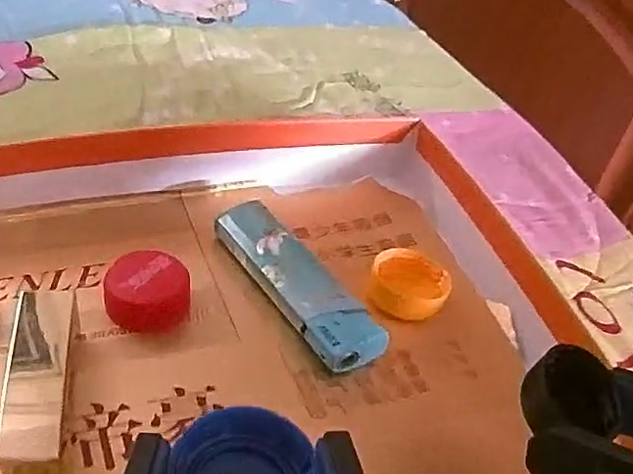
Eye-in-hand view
**Question:** If the robot turns its camera a little to the left, does the orange-rimmed tray located at 95,149 move toward the middle of the view?
Options: no | yes
**Answer:** yes

**Question:** If the camera swivels sideways, in which direction, right or left, is the red cap located at 148,286 lost before it is ever centred?
Options: right | left
**Answer:** right

